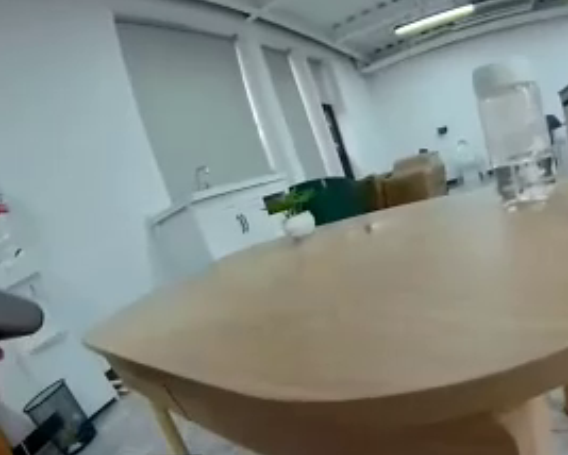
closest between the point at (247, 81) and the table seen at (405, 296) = The table seen at (405, 296).
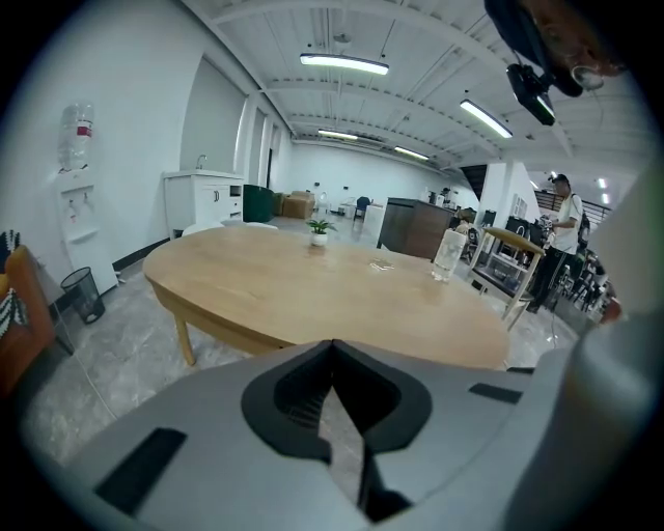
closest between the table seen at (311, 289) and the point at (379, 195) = The table seen at (311, 289).
